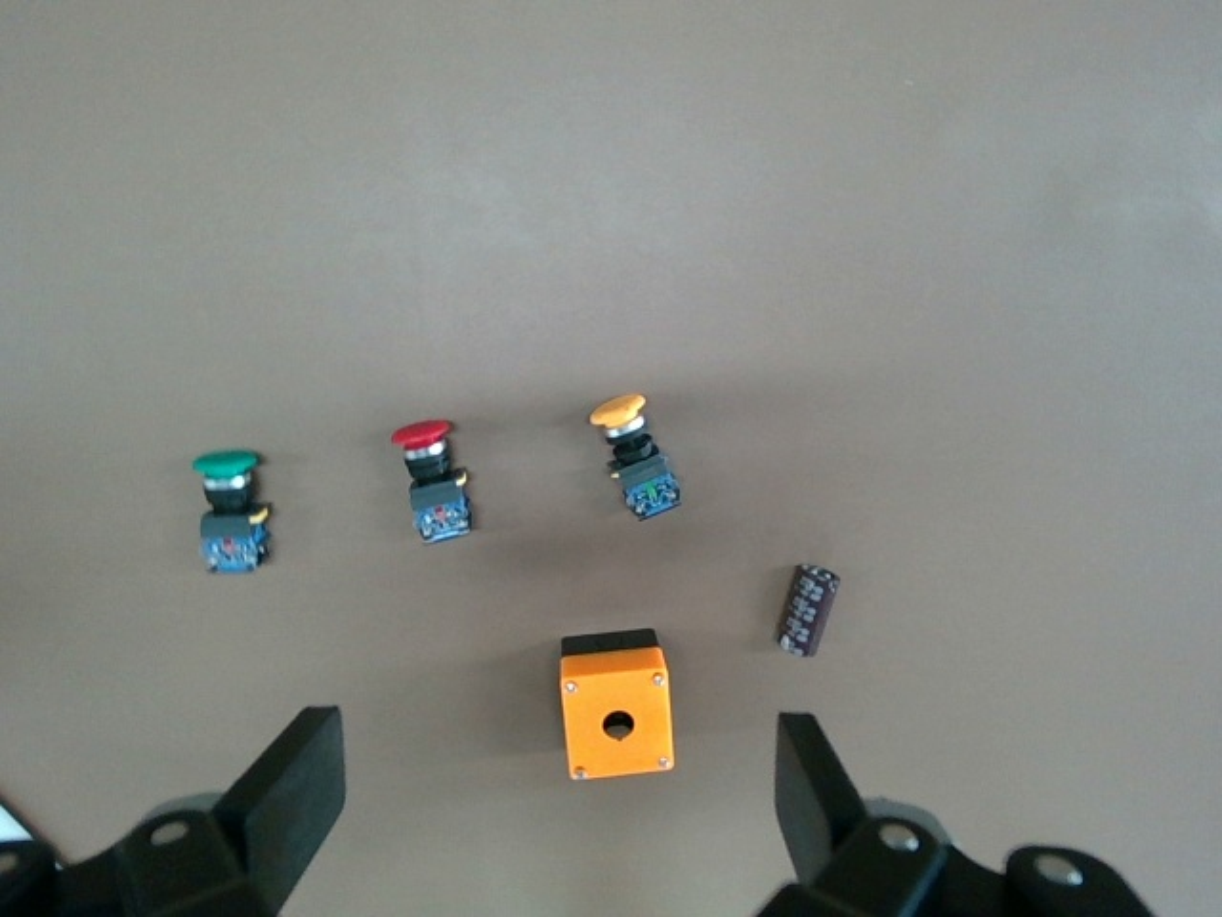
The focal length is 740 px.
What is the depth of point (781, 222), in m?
0.49
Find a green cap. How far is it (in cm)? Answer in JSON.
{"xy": [231, 463], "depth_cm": 48.2}
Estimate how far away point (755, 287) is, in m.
0.50
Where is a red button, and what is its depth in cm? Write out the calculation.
Pixel: (422, 434)
Edges: (394, 443), (451, 426)
Span in the image = sqrt((451 - 394)^2 + (443 - 426)^2) = 59 px
Actual span ≈ 3.8 cm
Distance from the camera = focal length * actual span / span in the image = 740 * 3.8 / 59 = 47.7 cm
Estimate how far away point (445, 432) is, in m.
0.50
